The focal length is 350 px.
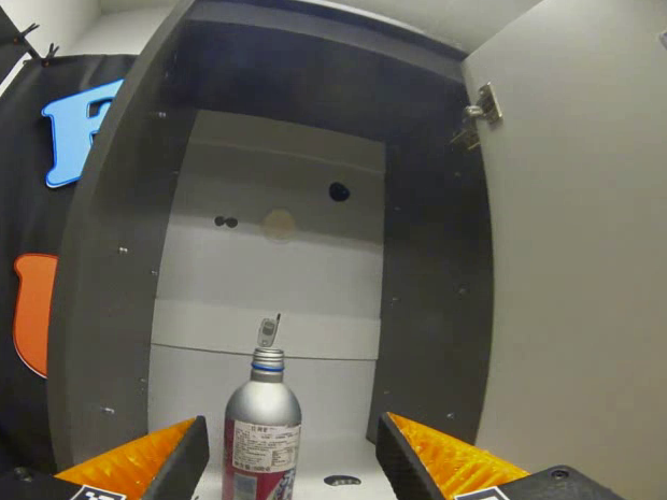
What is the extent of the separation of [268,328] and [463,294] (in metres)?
0.262

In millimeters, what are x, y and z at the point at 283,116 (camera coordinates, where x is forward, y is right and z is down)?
(529, -79, -253)

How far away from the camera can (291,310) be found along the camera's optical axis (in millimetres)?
471

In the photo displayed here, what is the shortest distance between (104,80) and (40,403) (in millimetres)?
888

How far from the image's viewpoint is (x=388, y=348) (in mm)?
463

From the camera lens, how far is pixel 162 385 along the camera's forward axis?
38.7cm

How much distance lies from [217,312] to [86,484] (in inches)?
15.11

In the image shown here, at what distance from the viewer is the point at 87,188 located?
7.08 inches

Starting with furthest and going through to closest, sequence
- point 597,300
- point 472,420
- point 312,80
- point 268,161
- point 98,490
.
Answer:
point 268,161
point 312,80
point 472,420
point 597,300
point 98,490

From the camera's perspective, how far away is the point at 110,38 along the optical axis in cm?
71.9

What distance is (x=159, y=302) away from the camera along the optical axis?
1.354ft

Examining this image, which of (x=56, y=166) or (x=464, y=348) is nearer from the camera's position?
(x=464, y=348)

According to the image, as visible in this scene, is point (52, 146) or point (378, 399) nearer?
point (378, 399)

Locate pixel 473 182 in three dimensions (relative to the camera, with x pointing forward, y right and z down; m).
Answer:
(0.343, 0.152, -0.084)

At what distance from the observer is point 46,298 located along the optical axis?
0.492 metres

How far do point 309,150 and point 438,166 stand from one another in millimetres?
225

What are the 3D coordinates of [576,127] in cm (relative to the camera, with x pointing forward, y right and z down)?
(21.6, 20.3, -11.8)

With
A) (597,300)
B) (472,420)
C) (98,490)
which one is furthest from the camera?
(472,420)

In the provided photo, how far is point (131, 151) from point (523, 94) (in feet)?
1.201

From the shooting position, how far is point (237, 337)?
436 millimetres

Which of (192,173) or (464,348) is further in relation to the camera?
(192,173)

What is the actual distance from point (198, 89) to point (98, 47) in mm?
722

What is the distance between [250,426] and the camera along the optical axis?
201mm
